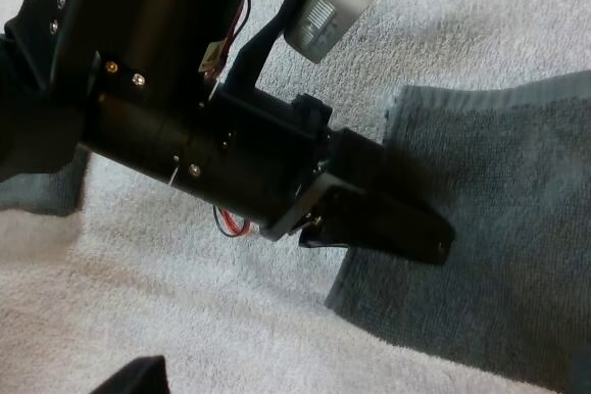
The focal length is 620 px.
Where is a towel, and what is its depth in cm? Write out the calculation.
Position in the image: (525, 166)
Edge pixels: (462, 361), (544, 81)
Span in the image = √((544 - 462)² + (361 - 81)²) = 292 px
Real span ≈ 15.9 cm
Depth = focal length · real span / span in the image = 620 · 15.9 / 292 = 33.8 cm
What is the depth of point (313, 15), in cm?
26.9
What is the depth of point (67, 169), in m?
0.51
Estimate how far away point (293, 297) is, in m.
0.40
